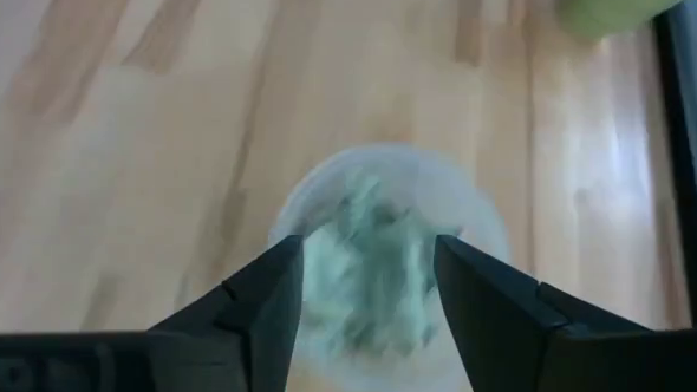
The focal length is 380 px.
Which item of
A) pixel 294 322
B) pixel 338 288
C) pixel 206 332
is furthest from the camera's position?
pixel 338 288

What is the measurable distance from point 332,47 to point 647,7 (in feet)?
0.815

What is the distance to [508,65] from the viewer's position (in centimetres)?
32.1

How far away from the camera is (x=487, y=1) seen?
0.338 meters

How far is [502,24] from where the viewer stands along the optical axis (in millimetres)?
334

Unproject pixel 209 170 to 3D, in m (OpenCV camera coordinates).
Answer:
(-0.086, -0.016, 0.236)

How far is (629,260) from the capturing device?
0.293 metres

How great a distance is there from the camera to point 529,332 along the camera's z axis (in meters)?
0.066

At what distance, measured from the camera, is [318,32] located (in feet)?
0.937

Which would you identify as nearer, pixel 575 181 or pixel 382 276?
pixel 382 276

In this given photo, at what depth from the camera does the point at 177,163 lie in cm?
23.3

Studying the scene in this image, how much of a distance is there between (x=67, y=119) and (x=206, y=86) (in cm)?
8.3

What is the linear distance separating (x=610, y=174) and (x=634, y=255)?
0.217ft

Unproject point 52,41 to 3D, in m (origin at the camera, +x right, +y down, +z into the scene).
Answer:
(-0.187, -0.097, 0.235)

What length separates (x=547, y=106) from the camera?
12.53 inches

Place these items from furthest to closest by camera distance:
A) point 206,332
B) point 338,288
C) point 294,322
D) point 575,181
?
1. point 575,181
2. point 338,288
3. point 294,322
4. point 206,332

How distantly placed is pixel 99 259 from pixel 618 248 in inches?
13.87

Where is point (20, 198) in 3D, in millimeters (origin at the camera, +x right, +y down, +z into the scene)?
(-181, 2, 207)

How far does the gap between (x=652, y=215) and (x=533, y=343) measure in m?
0.326

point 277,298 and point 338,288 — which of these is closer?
point 277,298

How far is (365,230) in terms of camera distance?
17.9 centimetres

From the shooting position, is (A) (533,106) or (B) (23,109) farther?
(A) (533,106)

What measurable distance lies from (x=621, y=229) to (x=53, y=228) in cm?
38.5
